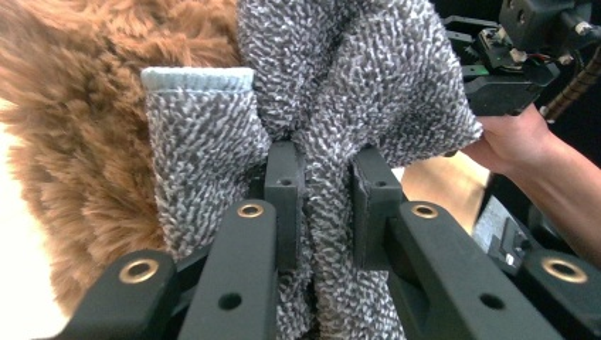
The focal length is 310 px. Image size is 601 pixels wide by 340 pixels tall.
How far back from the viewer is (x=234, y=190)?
94 millimetres

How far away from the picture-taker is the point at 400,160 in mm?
109

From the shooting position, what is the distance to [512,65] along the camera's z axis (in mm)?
187

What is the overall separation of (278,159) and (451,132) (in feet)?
0.186

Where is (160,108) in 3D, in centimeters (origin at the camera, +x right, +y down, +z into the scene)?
(-3.7, -1.6, 8.1)

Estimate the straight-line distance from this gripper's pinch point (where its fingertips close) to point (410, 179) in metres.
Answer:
0.208

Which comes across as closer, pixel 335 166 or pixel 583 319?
pixel 583 319

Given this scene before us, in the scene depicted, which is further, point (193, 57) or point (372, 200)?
point (193, 57)

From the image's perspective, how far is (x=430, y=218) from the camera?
0.233ft

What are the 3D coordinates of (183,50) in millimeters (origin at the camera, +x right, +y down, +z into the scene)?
(-44, -45, 115)

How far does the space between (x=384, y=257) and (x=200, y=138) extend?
0.060 meters

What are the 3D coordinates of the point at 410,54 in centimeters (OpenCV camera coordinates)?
(3.2, -3.3, 8.8)

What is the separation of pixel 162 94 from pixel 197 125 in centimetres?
1.2

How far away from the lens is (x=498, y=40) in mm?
203

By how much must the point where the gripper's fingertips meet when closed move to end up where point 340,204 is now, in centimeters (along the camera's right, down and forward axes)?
(0.2, 0.8, -2.0)

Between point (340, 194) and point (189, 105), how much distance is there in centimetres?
4.9

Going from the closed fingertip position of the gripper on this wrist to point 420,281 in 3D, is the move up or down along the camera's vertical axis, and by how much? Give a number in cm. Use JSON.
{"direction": "down", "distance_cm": 2.0}

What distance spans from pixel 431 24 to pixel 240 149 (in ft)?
0.216

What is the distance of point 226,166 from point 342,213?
0.121 ft

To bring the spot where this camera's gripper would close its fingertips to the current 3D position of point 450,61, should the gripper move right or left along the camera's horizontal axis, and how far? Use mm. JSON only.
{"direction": "right", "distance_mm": 35}

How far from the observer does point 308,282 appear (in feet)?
0.305

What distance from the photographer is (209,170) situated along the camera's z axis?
8.8 centimetres

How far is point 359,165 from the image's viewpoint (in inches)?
3.54

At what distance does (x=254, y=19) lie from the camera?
0.091 m

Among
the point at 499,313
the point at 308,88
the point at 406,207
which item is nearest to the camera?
the point at 499,313

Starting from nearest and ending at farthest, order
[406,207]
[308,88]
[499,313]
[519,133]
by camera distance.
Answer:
1. [499,313]
2. [406,207]
3. [308,88]
4. [519,133]

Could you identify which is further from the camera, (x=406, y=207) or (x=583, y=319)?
(x=406, y=207)
